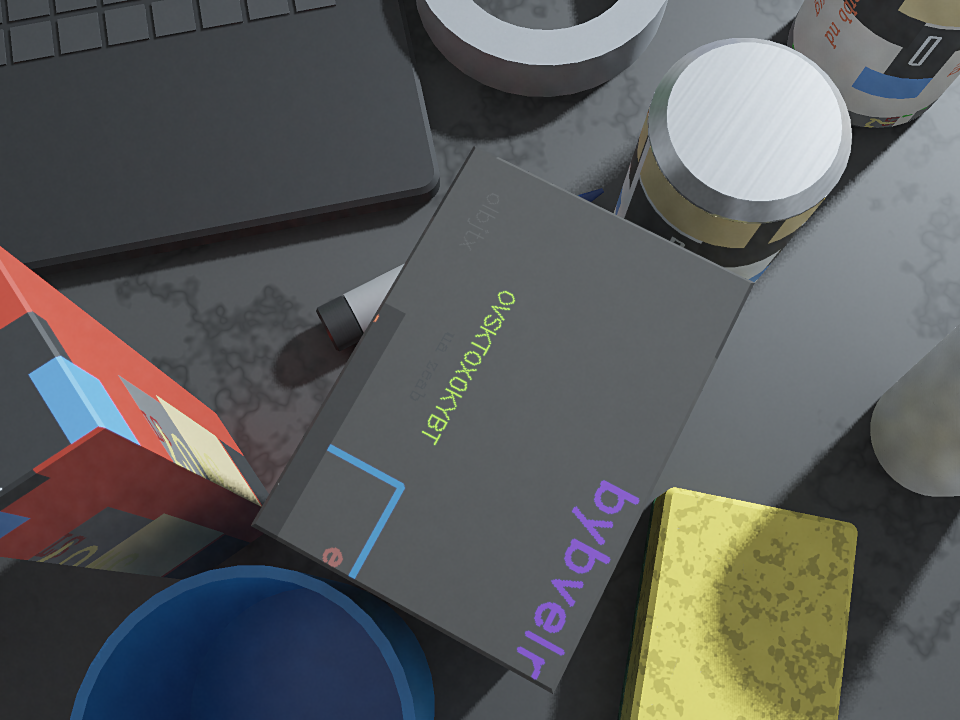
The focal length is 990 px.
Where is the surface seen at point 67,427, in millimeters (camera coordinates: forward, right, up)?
(186, -78, -13)

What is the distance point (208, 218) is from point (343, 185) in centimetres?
5.3

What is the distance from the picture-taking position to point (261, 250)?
1.271ft

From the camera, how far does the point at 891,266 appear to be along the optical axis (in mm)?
386

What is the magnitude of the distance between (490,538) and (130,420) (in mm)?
82

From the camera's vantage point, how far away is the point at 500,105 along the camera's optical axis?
0.403 m

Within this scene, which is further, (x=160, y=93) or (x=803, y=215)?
(x=160, y=93)

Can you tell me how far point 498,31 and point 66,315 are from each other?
22.5cm

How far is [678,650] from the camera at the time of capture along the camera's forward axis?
0.320 m

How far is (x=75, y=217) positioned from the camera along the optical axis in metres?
0.378

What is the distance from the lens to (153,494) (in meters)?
0.239

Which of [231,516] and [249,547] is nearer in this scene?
[231,516]

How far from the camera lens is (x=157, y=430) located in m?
0.235

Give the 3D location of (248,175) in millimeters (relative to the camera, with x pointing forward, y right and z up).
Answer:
(382, -90, 71)

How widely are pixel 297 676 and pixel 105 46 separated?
25.7 centimetres

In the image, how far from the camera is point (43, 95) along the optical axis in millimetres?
391

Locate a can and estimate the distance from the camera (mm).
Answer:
(737,152), 252 mm

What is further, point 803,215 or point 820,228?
point 820,228
